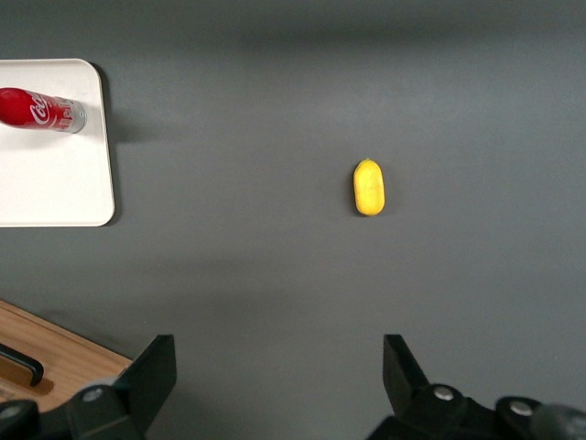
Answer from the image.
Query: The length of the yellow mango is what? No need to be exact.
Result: 85 mm
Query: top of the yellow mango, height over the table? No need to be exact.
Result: 46 mm
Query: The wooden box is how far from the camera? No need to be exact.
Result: 588 mm
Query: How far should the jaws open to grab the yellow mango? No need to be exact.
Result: 42 mm
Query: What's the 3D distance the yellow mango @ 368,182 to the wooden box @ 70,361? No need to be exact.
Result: 574 mm
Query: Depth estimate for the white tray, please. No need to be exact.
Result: 584 mm
